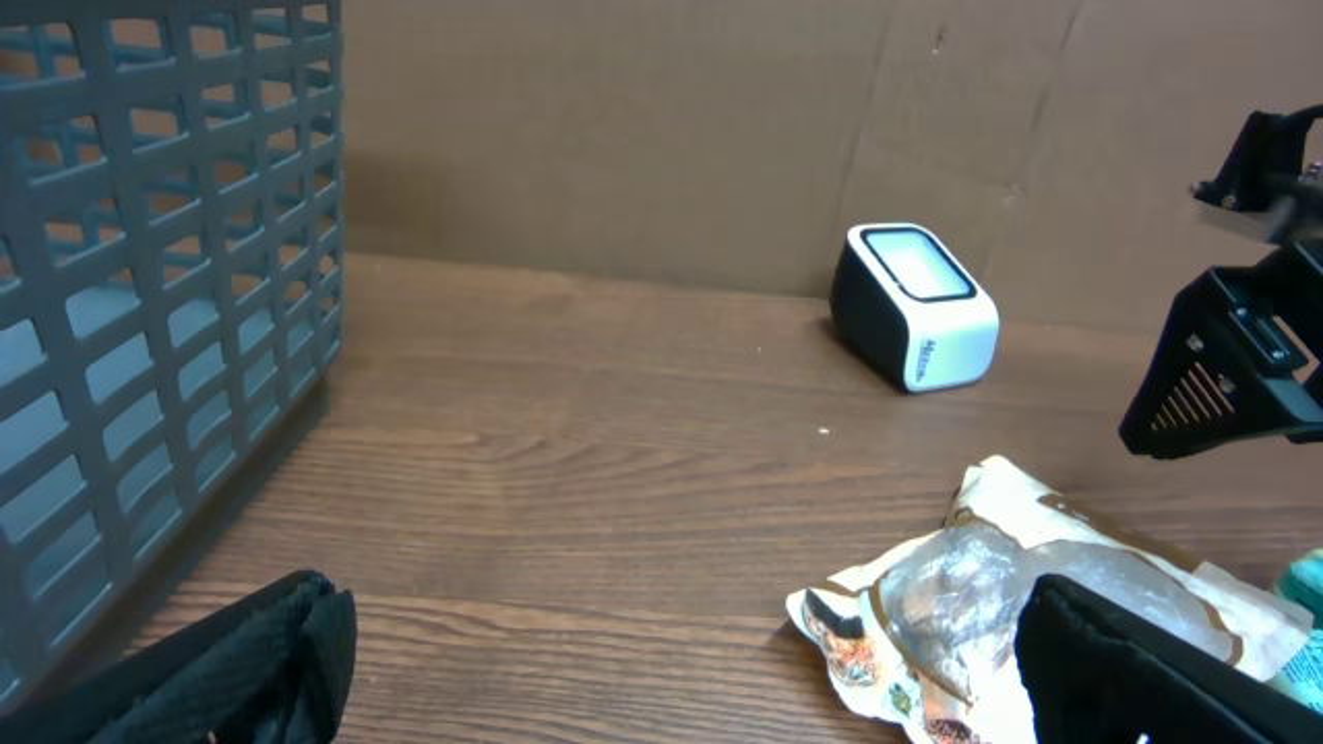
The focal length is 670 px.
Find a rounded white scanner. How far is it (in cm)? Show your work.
Position in the image: (912, 308)
Edge pixels: (848, 240), (973, 381)
Size in pixels = √((973 - 848)² + (381 - 240)²) = 188 px
True size ≈ 14.2 cm
Distance from the camera = focal length × true size / size in pixels = 670 × 14.2 / 188 = 50.6 cm
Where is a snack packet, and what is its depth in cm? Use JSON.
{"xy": [912, 616], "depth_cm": 28.4}
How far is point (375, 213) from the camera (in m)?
0.603
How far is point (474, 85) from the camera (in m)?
0.548
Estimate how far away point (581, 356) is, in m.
0.490
